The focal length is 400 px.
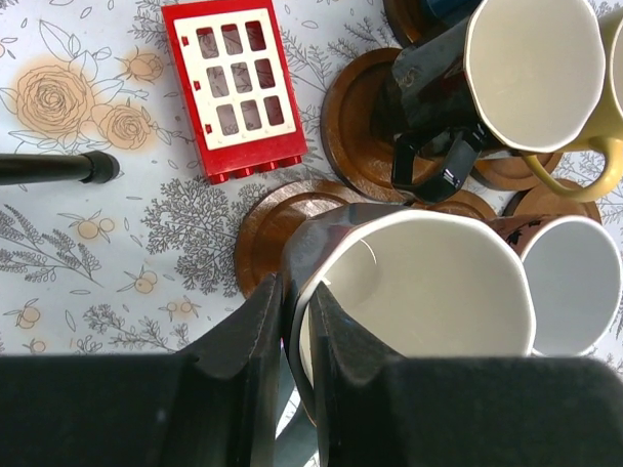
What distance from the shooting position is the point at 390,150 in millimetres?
293

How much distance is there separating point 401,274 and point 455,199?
0.14 meters

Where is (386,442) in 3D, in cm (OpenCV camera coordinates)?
(0.7, 2.1, 3.9)

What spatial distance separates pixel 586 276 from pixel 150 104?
0.28 m

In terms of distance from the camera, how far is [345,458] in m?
0.06

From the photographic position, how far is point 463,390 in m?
0.03

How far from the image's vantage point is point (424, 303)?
183 millimetres

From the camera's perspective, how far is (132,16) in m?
0.24

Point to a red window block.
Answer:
(238,86)

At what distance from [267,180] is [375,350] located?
0.21 metres

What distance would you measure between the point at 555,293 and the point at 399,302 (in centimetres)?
12.3

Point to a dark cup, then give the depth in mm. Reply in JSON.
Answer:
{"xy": [524, 66], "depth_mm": 227}

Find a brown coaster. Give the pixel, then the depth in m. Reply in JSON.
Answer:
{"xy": [273, 229], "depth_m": 0.268}

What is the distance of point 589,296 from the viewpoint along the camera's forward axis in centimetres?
23.9

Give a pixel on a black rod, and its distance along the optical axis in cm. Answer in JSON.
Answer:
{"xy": [42, 168], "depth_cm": 17.6}

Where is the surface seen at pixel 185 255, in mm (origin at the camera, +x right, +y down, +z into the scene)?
(-82, 14, 259)

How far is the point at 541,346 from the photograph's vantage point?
230 mm

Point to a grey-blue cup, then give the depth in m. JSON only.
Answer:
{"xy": [421, 286], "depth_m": 0.184}

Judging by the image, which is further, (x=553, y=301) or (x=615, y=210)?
(x=615, y=210)

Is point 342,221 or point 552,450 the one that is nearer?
point 552,450

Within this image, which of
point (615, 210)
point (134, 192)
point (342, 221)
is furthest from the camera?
point (615, 210)

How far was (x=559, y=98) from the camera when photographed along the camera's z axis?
213 mm
